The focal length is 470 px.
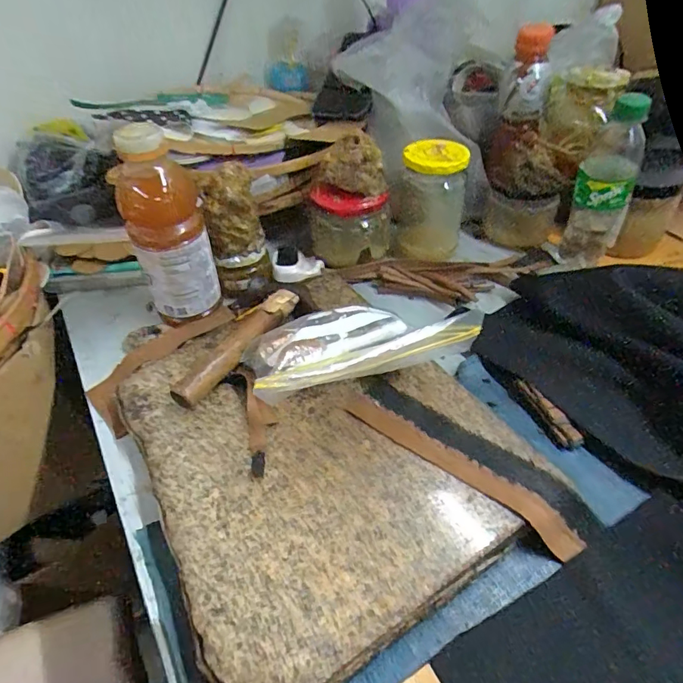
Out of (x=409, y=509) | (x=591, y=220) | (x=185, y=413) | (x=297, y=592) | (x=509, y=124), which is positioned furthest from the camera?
(x=509, y=124)

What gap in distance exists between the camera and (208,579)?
11.89 inches

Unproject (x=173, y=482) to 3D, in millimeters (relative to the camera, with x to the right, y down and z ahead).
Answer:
(-126, 106, 353)

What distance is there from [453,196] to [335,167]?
5.37 inches

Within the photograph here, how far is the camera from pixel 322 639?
27.5 centimetres

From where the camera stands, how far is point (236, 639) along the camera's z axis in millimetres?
277

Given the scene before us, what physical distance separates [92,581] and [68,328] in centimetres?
40.1

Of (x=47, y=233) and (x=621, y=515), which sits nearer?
(x=621, y=515)

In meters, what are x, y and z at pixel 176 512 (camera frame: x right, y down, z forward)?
(-0.117, 0.122, 0.335)

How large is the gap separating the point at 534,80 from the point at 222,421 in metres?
0.524

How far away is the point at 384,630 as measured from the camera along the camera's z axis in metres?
0.279

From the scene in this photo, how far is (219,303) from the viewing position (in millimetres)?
511

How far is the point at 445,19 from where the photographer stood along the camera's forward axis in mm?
615

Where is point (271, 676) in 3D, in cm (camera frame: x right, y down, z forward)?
(-3.9, 18.7, 26.3)

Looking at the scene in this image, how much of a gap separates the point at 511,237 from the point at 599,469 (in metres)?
0.331

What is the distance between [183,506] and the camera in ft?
1.112

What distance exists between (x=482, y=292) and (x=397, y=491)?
280 mm

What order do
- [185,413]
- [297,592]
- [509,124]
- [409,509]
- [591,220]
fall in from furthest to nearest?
[509,124], [591,220], [185,413], [409,509], [297,592]

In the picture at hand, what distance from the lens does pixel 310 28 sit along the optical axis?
2.812 ft

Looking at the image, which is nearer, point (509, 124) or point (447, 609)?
point (447, 609)

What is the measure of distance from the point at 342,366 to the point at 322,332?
0.085 meters

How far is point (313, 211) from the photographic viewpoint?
548 mm

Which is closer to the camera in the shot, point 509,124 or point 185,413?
point 185,413
